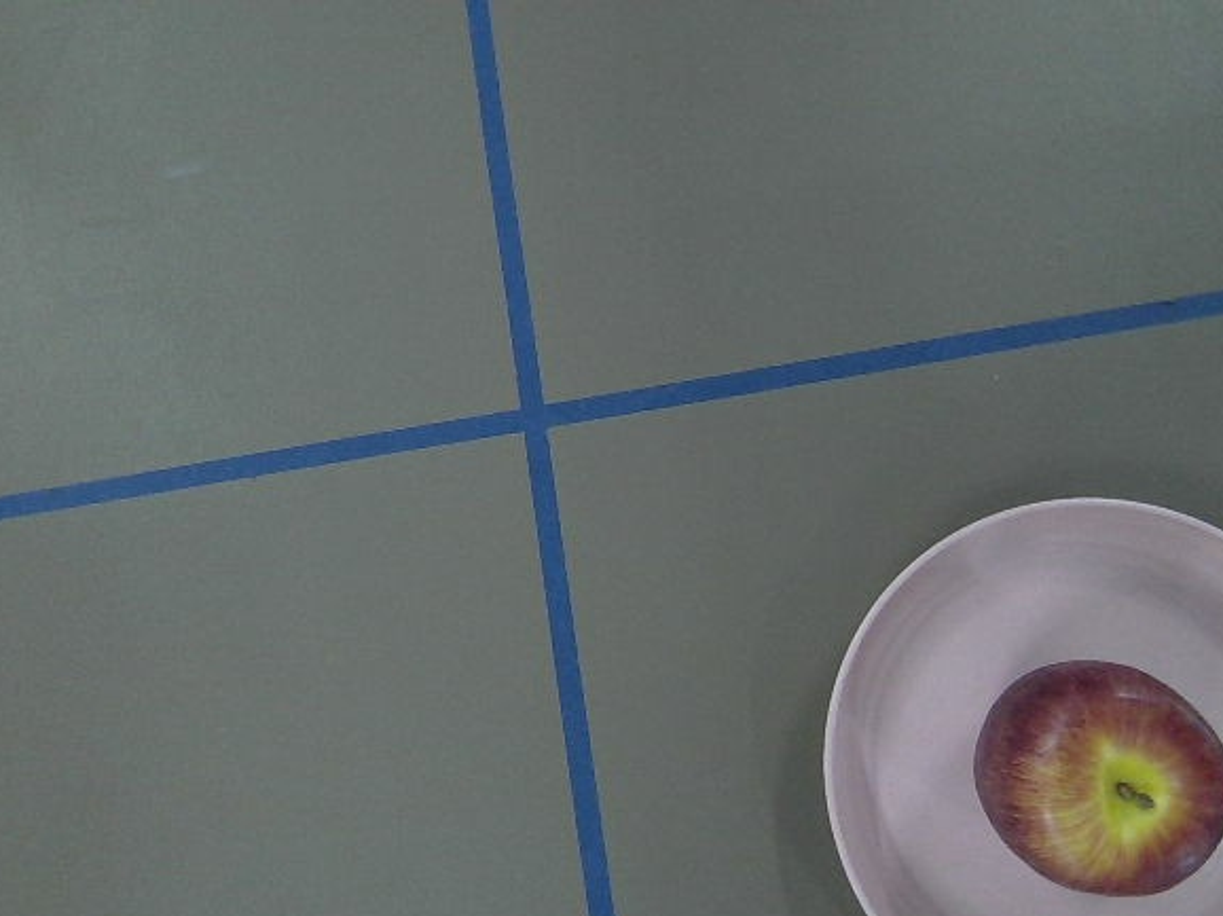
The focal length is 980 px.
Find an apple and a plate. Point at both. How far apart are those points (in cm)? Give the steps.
Apple: at (1101, 777), depth ≈ 31.6 cm
Plate: at (1143, 587), depth ≈ 38.2 cm
Gap across the image ≈ 7.3 cm
Depth gap = 38.2 - 31.6 = 6.6 cm
Straight-line distance = sqrt(gap across the image^2 + depth gap^2) = sqrt(7.3^2 + 6.6^2) = 9.8 cm
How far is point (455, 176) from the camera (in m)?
0.44
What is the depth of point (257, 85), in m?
0.46
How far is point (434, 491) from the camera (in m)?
0.42
